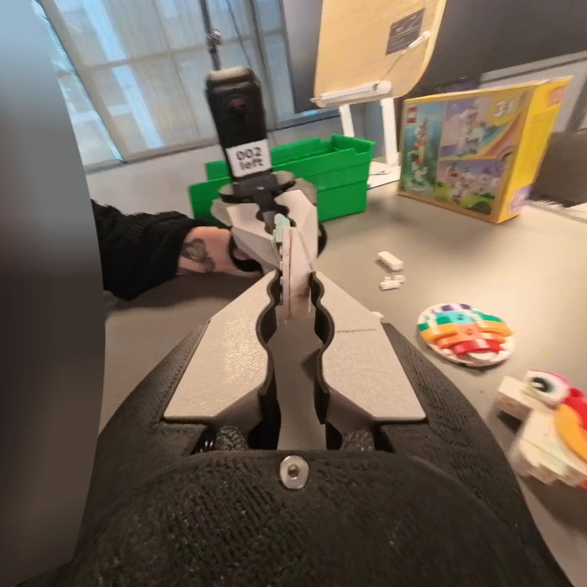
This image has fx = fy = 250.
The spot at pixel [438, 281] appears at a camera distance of 10 inches.
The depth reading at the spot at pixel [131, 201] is 104 inches.
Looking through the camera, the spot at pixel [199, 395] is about 3 inches away.
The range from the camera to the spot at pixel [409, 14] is 15 inches.
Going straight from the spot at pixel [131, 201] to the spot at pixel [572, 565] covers 129 inches.
